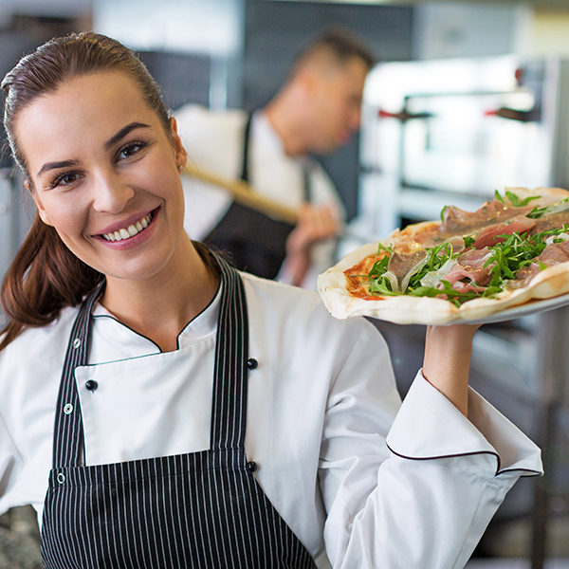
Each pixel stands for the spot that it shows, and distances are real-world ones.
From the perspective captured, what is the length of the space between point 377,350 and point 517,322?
57.7 inches

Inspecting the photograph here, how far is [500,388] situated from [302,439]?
165 centimetres

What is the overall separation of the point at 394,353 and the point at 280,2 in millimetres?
1487

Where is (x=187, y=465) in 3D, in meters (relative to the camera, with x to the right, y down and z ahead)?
(-0.17, 0.31, 1.06)

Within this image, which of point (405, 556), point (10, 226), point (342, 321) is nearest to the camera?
point (405, 556)

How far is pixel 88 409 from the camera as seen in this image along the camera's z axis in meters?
1.12

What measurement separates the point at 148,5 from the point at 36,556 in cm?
198

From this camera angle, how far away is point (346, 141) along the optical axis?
268 centimetres

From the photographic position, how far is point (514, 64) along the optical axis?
2.31 m

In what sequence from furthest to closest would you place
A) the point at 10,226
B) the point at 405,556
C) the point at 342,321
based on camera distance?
the point at 10,226 → the point at 342,321 → the point at 405,556

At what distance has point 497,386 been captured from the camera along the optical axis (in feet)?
8.19

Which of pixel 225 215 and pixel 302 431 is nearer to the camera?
pixel 302 431

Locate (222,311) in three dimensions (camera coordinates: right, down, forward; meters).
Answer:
(-0.12, 0.05, 1.16)

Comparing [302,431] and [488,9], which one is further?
[488,9]

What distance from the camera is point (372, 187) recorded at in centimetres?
275

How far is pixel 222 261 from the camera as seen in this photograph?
4.18 feet

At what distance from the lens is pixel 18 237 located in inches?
88.8

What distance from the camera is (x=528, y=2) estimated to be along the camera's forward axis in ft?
11.5

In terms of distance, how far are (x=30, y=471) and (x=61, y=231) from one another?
0.46 meters

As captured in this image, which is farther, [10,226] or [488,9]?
[488,9]

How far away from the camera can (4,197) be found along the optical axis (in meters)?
2.20

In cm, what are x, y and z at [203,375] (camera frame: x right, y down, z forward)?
(-15, 16, 113)

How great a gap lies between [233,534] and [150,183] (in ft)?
1.96
